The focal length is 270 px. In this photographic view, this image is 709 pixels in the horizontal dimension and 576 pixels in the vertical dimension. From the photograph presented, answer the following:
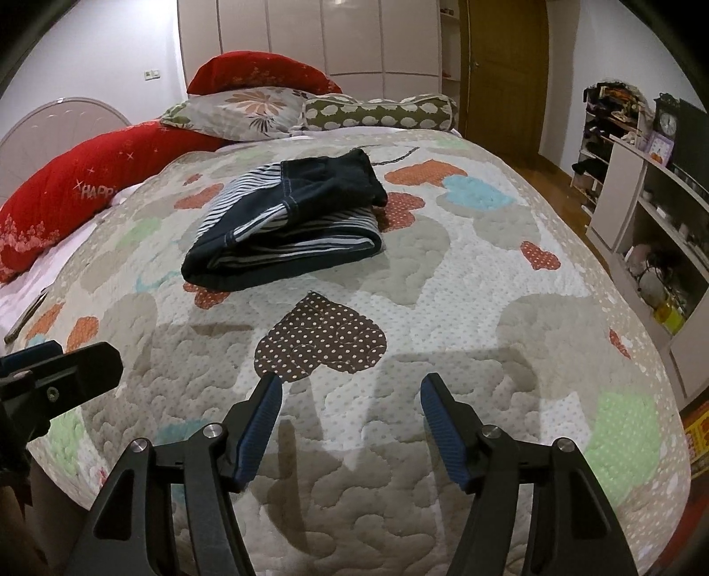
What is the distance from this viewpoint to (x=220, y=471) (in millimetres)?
60

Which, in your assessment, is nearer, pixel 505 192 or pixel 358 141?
pixel 505 192

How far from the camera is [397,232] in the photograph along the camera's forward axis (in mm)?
234

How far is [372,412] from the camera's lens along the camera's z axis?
0.126 m

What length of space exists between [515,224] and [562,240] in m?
0.063

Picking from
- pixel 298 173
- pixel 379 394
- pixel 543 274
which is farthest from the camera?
pixel 298 173

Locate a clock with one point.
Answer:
[665,124]

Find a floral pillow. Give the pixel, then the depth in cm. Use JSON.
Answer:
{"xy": [248, 111], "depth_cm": 56.3}

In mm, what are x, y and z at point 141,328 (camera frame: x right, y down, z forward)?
(-173, 19, 177)

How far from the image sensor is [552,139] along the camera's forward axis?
5.858ft

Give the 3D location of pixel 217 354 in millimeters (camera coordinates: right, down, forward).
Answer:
(-84, 31, 158)

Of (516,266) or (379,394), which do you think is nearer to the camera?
(379,394)

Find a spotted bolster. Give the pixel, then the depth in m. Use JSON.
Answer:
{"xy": [381, 111], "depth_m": 0.558}

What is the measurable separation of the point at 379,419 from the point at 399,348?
0.148 ft

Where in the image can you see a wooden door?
(501, 67)

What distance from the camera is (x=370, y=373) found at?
14.3 cm

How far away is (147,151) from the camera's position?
50.8 cm

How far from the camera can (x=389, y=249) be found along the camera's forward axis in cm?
21.7

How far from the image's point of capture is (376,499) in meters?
0.098

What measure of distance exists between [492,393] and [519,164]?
111.69 inches
